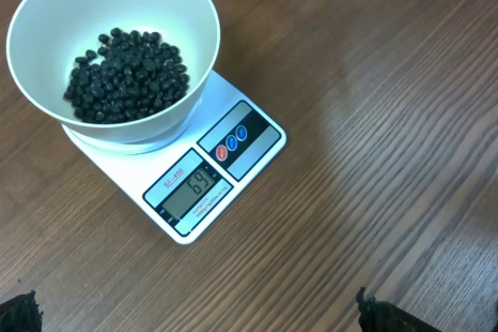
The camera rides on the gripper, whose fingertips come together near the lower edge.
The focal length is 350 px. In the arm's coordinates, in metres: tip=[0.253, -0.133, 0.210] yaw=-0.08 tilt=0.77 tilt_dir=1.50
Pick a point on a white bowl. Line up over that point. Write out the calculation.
White bowl: pixel (56, 28)
Where the gripper would land: (210, 309)
Gap right in the picture ~ -0.141 m
Gap up in the picture ~ 0.239 m
Picture right, in the arm's axes = (cos(yaw), sin(yaw)) = (cos(-0.08), sin(-0.08)) = (0.997, -0.080)
Picture up, in the arm's axes = (-sin(yaw), cos(yaw)) = (0.080, 0.997)
Move = gap right * picture right + gap up * picture up = -0.141 * (0.997, -0.080) + 0.239 * (0.080, 0.997) = (-0.121, 0.250) m
New position = tip + move = (0.253, -0.133) + (-0.121, 0.250) = (0.132, 0.117) m
Distance to move = sqrt((-0.121)**2 + 0.250**2) = 0.278 m
Lined up already (within 0.02 m)? 0.278 >= 0.02, so no
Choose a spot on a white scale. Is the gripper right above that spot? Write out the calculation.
White scale: pixel (182, 171)
Where the gripper would land: (210, 309)
Gap right in the picture ~ -0.028 m
Gap up in the picture ~ 0.122 m
Picture right, in the arm's axes = (cos(yaw), sin(yaw)) = (cos(-0.08), sin(-0.08)) = (0.997, -0.080)
Picture up, in the arm's axes = (-sin(yaw), cos(yaw)) = (0.080, 0.997)
Move = gap right * picture right + gap up * picture up = -0.028 * (0.997, -0.080) + 0.122 * (0.080, 0.997) = (-0.018, 0.124) m
New position = tip + move = (0.253, -0.133) + (-0.018, 0.124) = (0.235, -0.009) m
Distance to move = sqrt((-0.018)**2 + 0.124**2) = 0.125 m
Lined up (within 0.02 m)? 0.125 >= 0.02, so no
